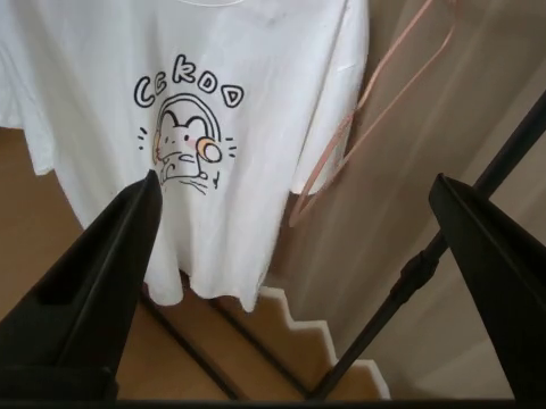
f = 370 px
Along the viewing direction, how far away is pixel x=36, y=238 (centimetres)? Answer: 127.5
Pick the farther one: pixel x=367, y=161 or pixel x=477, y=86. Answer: pixel x=367, y=161
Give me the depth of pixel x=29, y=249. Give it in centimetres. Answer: 124.0
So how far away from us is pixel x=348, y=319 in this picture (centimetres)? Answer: 118.4
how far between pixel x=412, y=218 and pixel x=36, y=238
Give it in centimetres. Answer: 123.3
